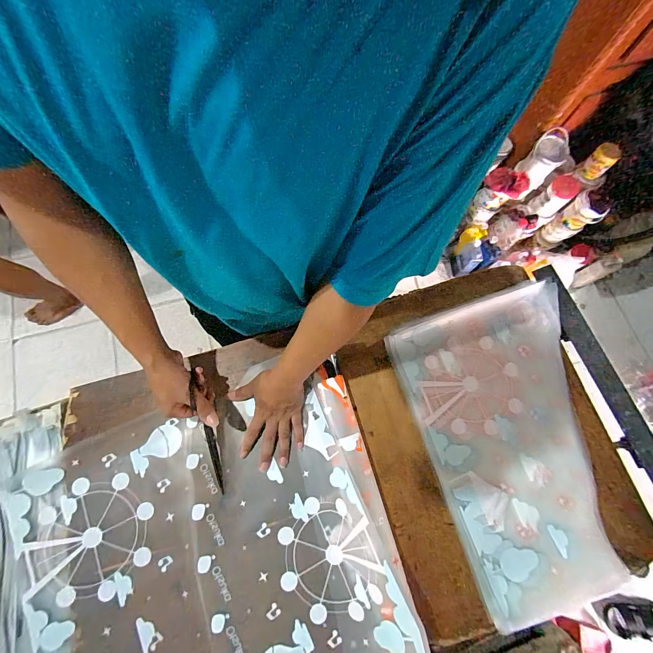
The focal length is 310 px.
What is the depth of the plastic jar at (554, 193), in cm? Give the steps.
Endpoints: (531, 215), (574, 177)
Actual size: about 25.1 cm
Size in pixels = sqrt((574 - 531)^2 + (215 - 177)^2) = 57 px
Depth = focal length * actual size / size in pixels = 310 * 25.1 / 57 = 136.5 cm
